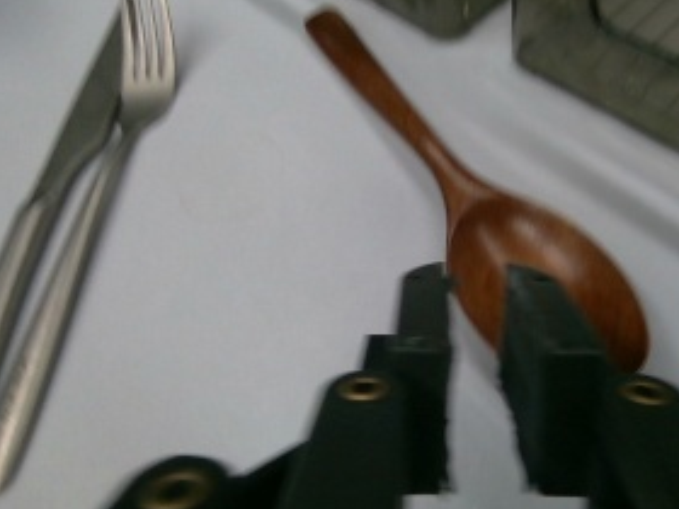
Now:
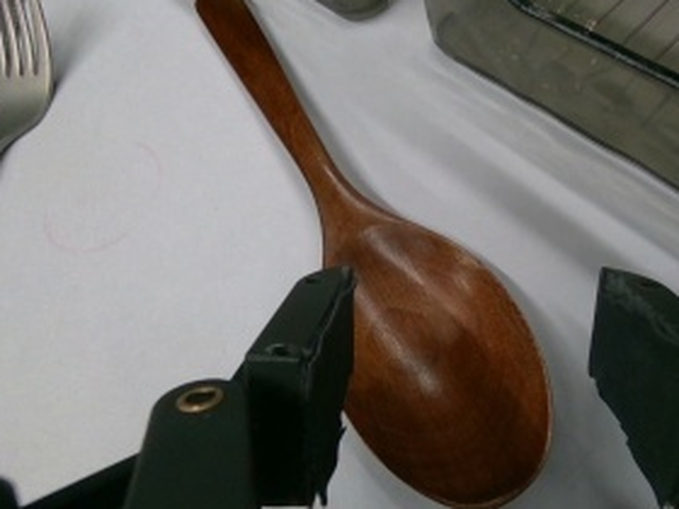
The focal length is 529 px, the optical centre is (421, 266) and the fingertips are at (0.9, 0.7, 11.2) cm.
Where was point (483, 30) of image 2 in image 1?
[559, 49]
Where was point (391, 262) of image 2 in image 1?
[505, 228]
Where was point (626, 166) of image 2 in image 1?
[678, 156]
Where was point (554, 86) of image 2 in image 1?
[620, 93]
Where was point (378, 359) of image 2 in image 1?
[498, 299]
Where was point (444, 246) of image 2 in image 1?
[543, 213]
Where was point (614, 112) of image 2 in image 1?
[670, 114]
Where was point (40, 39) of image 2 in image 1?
[165, 44]
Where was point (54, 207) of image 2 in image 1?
[188, 185]
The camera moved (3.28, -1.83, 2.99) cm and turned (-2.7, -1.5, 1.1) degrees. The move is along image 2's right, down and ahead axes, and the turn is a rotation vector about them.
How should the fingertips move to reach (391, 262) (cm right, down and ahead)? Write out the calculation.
Match in image 1: (505, 228)
Lens distortion: small
Without the rotation = (505, 228) rotated by (2.7, 1.5, -1.1) degrees = (519, 201)
Disparity in x = 519 - 391 = 128 px
Pixels from centre = 519 - 421 = 98 px
Depth = (focal length · move right - pixels from centre · move ahead) / disparity = (529 · 3.28 - 98 · 2.99) / 128 = (1735.12 - 293.02) / 128 = 1442.1 / 128 = 11.3 cm
Right of the camera = (x - centre x) · depth / focal length = (391 - 421) · 11.3 / 529 = -0.6 cm
Down from the camera = (y - centre y) · depth / focal length = (262 - 266) · 11.3 / 529 = -0.1 cm
Offset = (right, down, depth) - fingertips = (-0.6, -0.1, 11.3) - (0.9, 0.7, 11.2) = (-1.5, -0.8, 0.1) cm
Between the fingers? yes
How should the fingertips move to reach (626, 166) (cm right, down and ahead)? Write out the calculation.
Match in image 1: (678, 156)
Lens distortion: small
Without the rotation = (678, 156) rotated by (2.7, 1.5, -1.1) degrees = (696, 123)
Disparity in x = 696 - 626 = 70 px
Pixels from centre = 696 - 421 = 275 px
Depth = (focal length · move right - pixels from centre · move ahead) / disparity = (529 · 3.28 - 275 · 2.99) / 70 = (1735.12 - 822.25) / 70 = 912.87 / 70 = 13.0 cm
Right of the camera = (x - centre x) · depth / focal length = (626 - 421) · 13.0 / 529 = 5.0 cm
Down from the camera = (y - centre y) · depth / focal length = (166 - 266) · 13.0 / 529 = -2.5 cm
Offset = (right, down, depth) - fingertips = (5.0, -2.5, 13.0) - (0.9, 0.7, 11.2) = (4.1, -3.2, 1.8) cm
Between the fingers? no
